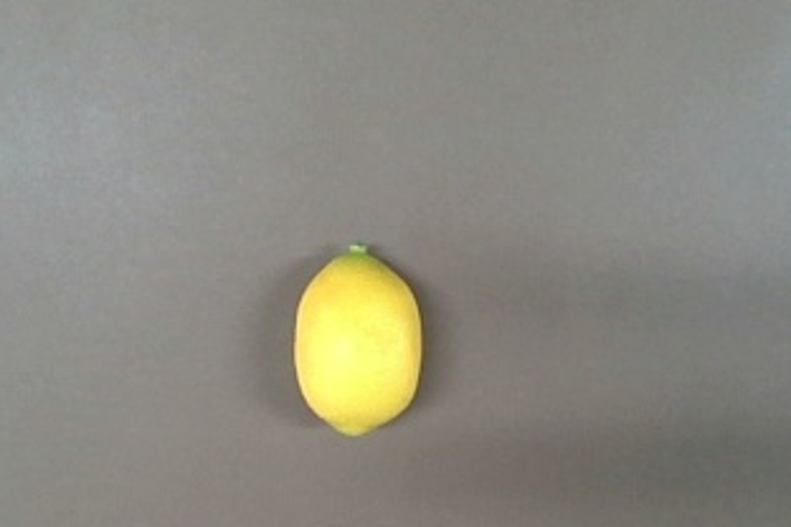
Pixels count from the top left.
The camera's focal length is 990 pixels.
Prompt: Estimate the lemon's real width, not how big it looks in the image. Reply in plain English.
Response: The real-world width of the lemon is close to 6.1 cm.

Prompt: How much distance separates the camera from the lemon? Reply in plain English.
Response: From the lens, the lemon is about 46.0 cm away.

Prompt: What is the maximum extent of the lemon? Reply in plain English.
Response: Measured along its longest side, the lemon is about 9.2 cm.

